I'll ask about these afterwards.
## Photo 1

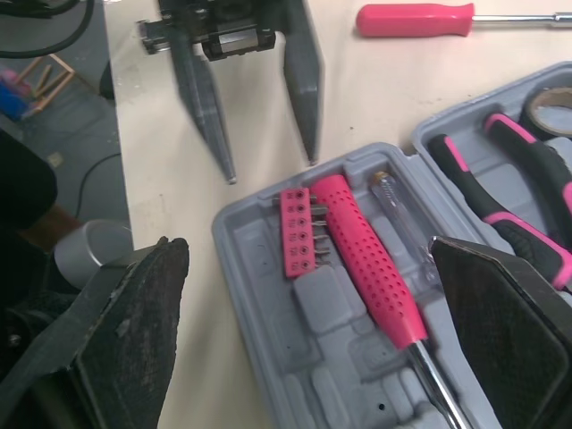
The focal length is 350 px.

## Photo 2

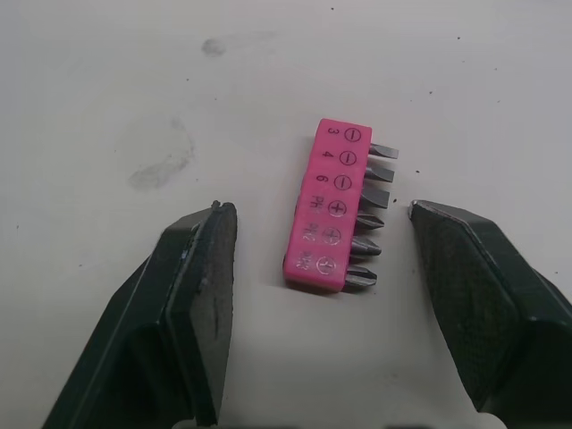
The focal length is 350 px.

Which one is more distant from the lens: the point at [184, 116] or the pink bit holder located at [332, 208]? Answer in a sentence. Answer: Ranking the point at [184, 116] and the pink bit holder located at [332, 208] by depth, the farther comes out as the point at [184, 116].
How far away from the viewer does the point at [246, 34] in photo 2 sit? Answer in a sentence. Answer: Measured from the camera, the point at [246, 34] in photo 2 is 5.3 inches away.
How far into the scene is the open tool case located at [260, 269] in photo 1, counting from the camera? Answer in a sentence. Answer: The open tool case located at [260, 269] in photo 1 appears at a camera distance of 7.7 inches.
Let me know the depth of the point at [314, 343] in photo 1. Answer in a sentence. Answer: The z-distance from the camera to the point at [314, 343] in photo 1 is 6.7 inches.
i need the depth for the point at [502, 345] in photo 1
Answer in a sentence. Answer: The range from the camera to the point at [502, 345] in photo 1 is 2.7 inches.
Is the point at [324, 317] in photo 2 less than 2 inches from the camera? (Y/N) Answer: N
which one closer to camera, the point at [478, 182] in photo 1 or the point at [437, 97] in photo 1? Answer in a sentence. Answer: Measured from the camera, the closer of the point at [478, 182] in photo 1 and the point at [437, 97] in photo 1 is the point at [478, 182] in photo 1.
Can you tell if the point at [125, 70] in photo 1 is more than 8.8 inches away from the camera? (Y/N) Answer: Y
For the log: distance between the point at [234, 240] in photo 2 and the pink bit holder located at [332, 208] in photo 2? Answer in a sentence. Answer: The vector from the point at [234, 240] in photo 2 to the pink bit holder located at [332, 208] in photo 2 has a length of 1.1 inches.
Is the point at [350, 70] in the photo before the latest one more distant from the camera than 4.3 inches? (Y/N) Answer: Y
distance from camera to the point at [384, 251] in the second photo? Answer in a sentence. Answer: The point at [384, 251] in the second photo appears at a camera distance of 3.8 inches.
